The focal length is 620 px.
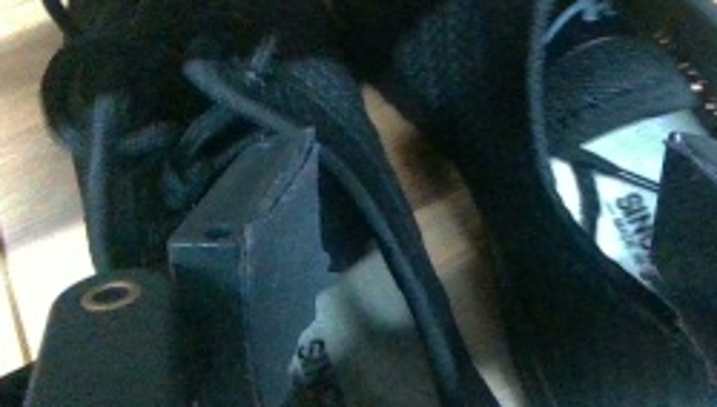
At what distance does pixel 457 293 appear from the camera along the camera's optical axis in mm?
213

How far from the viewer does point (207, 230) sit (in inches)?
3.02

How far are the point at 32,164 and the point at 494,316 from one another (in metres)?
0.178

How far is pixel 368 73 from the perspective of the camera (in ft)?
0.739

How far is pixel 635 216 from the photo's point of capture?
0.169 metres

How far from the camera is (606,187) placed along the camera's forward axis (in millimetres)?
171

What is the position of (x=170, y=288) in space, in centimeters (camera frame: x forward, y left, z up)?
(7.4, 2.1, -0.9)

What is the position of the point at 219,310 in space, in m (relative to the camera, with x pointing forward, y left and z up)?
(0.075, 0.016, -0.012)

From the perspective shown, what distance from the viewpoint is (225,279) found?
74 mm

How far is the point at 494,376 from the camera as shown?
0.201 m

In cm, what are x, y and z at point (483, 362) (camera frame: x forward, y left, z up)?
(20.4, -4.1, -5.2)

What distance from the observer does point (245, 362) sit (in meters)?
0.077

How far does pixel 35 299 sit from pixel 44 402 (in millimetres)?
184

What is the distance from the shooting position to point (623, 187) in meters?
0.169
